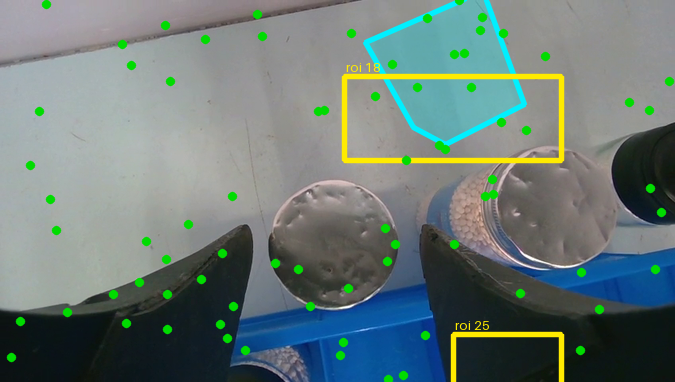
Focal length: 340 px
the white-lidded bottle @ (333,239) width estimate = 5.5 centimeters
